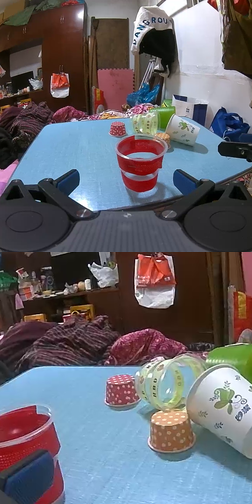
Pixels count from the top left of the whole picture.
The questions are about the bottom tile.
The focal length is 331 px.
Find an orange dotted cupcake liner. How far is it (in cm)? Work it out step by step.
Location: (171, 431)
Edges: (170, 409), (172, 453)
Size in pixels = √((172 − 170)² + (453 − 409)²) = 44 px
True size ≈ 4.5 cm
Distance from the camera = focal length × true size / size in pixels = 331 × 4.5 / 44 = 33.9 cm
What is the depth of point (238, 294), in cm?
263.4
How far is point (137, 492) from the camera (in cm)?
26.9
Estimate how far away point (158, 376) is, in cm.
36.1
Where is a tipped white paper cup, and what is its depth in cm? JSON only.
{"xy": [234, 416], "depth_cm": 28.4}
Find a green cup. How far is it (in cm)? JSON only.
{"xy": [247, 356], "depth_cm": 38.2}
